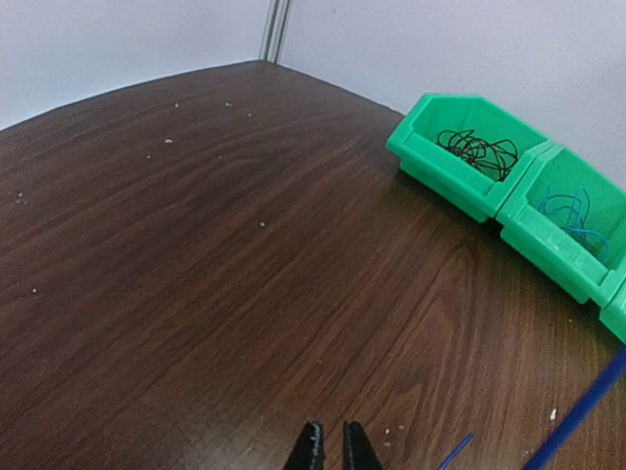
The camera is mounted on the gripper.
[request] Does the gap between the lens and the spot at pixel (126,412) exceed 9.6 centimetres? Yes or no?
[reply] yes
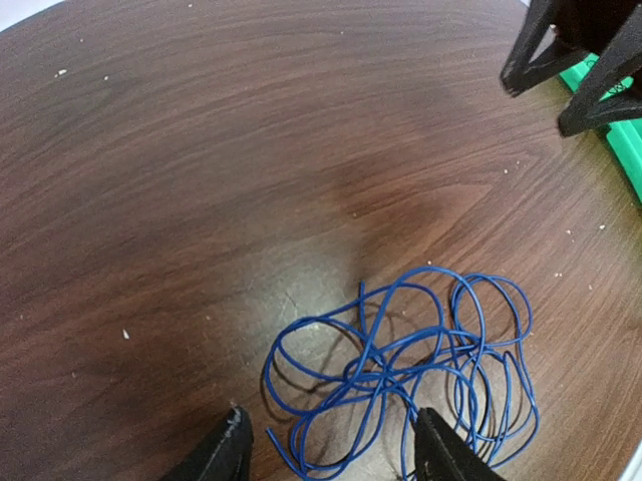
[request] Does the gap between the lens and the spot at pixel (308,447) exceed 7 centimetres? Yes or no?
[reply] yes
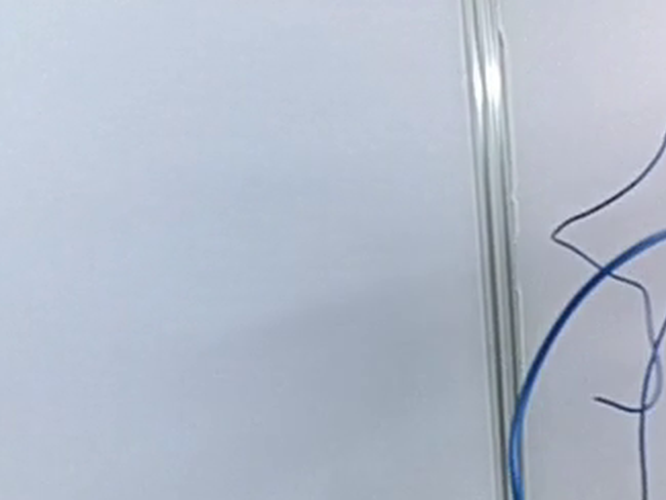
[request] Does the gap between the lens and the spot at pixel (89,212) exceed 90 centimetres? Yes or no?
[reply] no
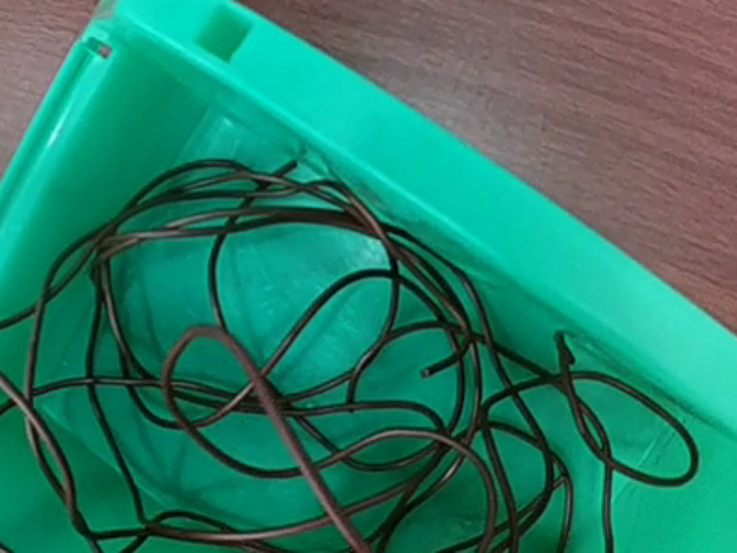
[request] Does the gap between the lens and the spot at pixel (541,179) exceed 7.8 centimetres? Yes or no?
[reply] yes
